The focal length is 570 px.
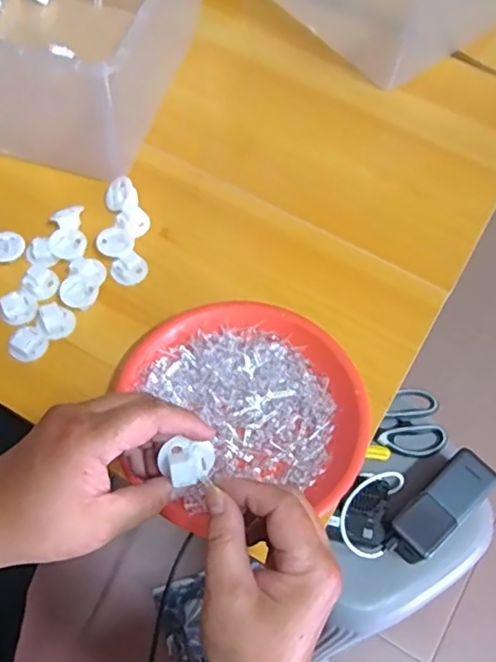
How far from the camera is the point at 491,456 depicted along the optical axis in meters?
1.00

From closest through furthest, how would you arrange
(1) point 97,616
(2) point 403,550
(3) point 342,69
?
(2) point 403,550, (3) point 342,69, (1) point 97,616

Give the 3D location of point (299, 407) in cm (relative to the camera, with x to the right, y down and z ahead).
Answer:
(4.2, 6.3, 45.7)

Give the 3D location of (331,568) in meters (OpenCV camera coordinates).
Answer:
(0.042, 0.120, 0.275)

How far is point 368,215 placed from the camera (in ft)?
1.92

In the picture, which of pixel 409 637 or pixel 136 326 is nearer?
pixel 136 326

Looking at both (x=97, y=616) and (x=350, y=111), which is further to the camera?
(x=97, y=616)

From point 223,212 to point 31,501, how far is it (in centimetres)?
37.0

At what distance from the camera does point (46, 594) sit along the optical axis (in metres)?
0.84

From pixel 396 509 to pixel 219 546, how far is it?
369mm

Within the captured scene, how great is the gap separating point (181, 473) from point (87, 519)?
0.06 meters

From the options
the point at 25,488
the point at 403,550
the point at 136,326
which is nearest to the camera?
the point at 25,488

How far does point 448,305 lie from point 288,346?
76.0 centimetres

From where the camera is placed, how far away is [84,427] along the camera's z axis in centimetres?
28.3

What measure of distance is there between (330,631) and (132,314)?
399mm

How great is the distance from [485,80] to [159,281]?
0.45 m

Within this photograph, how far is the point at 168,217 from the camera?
0.56 m

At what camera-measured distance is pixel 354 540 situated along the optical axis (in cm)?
58.4

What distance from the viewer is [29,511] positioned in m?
0.27

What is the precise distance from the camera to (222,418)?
0.45 meters

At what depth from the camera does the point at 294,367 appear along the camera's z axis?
1.550ft

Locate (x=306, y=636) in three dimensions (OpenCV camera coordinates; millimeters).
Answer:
(29, 153, 268)
